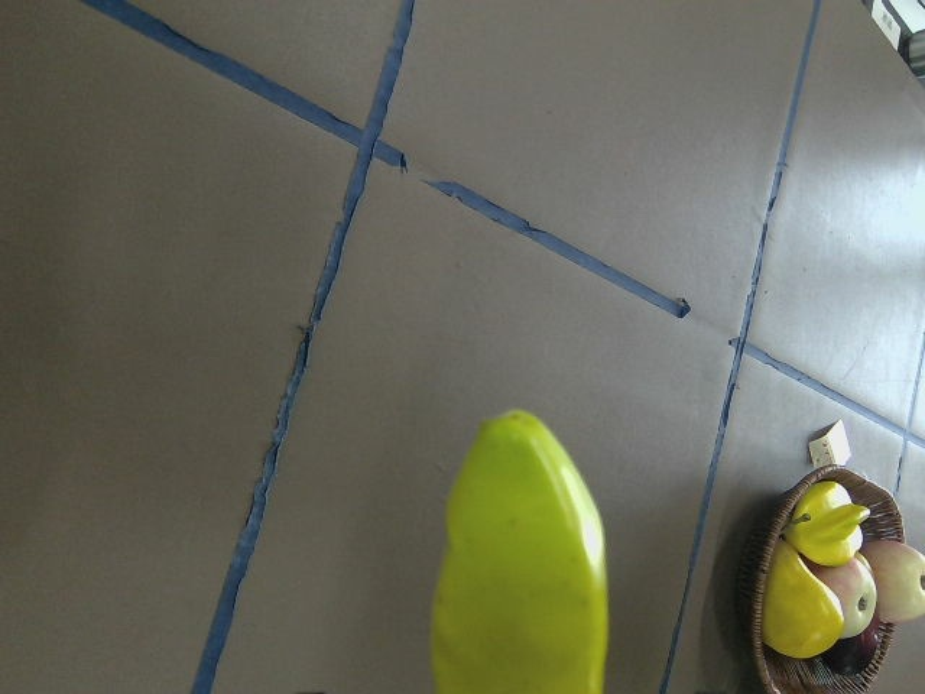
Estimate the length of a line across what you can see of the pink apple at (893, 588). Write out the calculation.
True size ≈ 8.1 cm
Endpoints: (893, 541), (893, 622)
Size in pixels = 622 - 541 = 81 px
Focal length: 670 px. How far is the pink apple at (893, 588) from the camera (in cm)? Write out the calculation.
Distance = focal length * true size / size in pixels = 670 * 8.1 / 81 = 67.0 cm
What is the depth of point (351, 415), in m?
0.375
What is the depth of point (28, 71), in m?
0.277
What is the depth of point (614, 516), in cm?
51.3
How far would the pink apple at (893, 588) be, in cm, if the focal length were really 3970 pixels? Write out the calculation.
Distance = focal length * true size / size in pixels = 3970 * 8.1 / 81 = 397.0 cm
